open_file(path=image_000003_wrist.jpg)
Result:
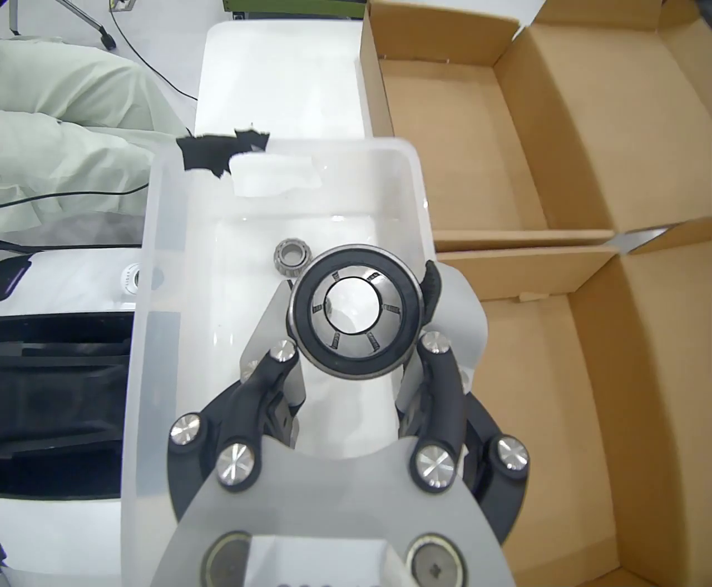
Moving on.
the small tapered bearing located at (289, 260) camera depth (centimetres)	27
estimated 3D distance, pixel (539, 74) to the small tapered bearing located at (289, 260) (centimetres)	38
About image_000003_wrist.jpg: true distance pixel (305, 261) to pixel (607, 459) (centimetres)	37
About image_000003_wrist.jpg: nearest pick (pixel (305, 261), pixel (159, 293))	pixel (159, 293)
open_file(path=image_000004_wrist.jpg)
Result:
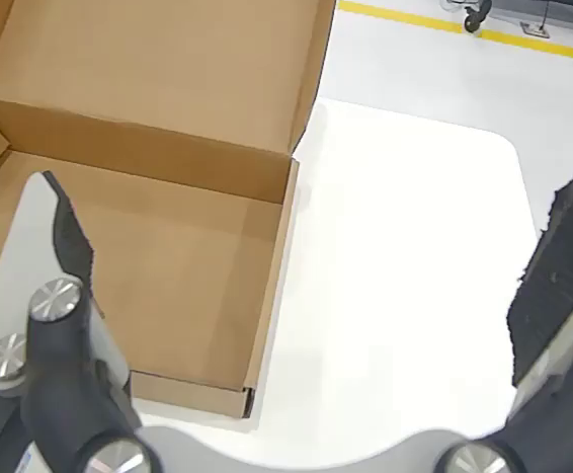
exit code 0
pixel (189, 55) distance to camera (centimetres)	45
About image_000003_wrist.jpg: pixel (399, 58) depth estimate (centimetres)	35
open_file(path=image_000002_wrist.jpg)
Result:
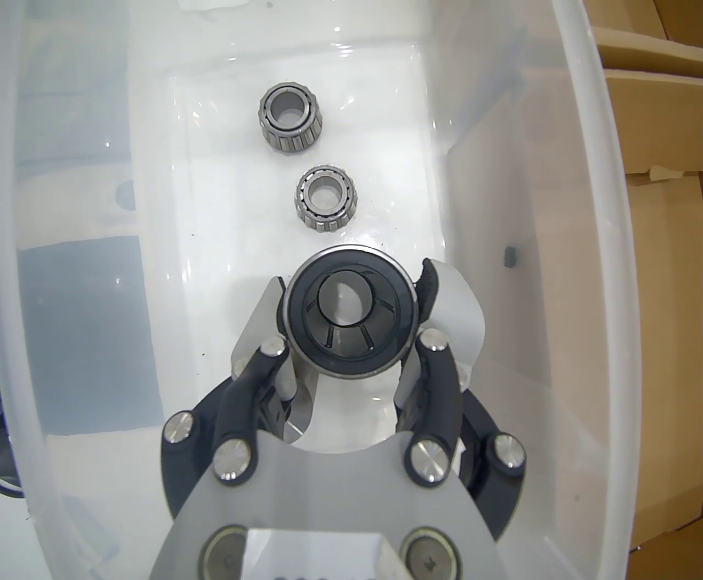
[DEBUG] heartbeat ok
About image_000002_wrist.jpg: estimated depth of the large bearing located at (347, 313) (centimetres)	16
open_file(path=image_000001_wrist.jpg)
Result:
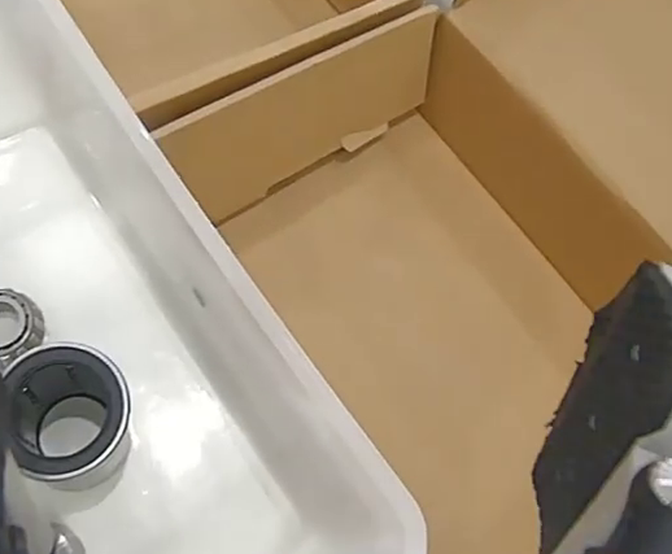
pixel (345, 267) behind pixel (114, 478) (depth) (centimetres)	7
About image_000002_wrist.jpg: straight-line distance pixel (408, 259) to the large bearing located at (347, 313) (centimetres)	5
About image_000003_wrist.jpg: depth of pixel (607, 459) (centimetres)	24
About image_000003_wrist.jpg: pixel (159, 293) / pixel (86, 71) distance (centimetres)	63
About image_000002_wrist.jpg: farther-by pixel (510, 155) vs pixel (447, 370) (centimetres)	3
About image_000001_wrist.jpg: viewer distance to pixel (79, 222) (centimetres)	33
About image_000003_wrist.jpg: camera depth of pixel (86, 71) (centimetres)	46
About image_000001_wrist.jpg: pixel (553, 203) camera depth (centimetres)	37
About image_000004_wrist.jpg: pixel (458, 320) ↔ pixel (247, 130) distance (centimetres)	26
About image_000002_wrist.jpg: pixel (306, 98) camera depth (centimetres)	15
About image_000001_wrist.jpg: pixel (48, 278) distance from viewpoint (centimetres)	31
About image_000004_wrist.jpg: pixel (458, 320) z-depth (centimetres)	45
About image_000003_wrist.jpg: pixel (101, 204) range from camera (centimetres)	49
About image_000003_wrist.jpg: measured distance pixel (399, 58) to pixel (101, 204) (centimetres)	59
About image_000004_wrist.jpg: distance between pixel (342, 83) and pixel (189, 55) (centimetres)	120
